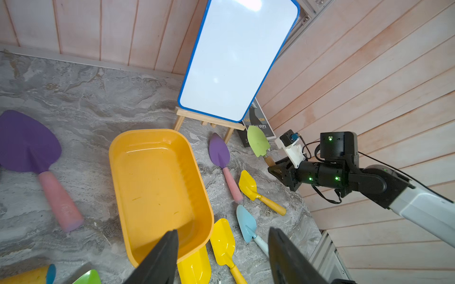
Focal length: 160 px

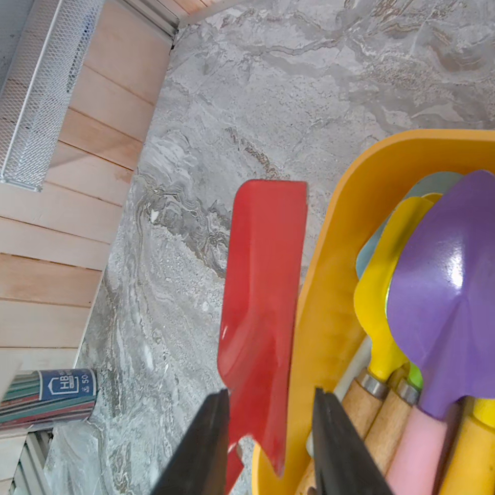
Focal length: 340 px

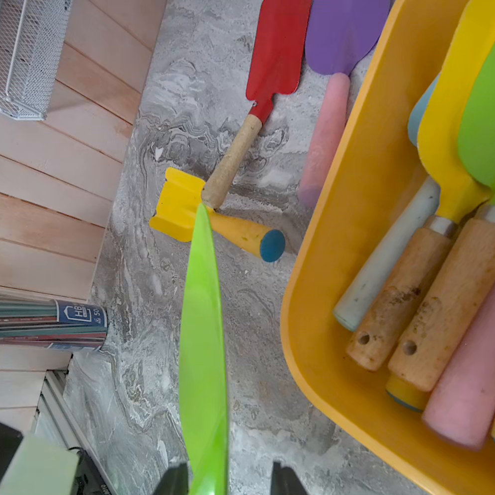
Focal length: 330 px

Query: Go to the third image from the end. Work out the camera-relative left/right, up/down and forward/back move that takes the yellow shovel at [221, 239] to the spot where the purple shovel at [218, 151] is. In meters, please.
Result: left by 0.011 m; up by 0.193 m; forward by 0.126 m
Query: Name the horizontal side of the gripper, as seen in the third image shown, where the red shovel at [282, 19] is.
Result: right
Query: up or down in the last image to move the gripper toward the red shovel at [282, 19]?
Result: up
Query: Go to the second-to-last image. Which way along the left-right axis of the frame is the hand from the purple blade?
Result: left
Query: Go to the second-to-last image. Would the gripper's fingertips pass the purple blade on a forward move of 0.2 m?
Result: yep
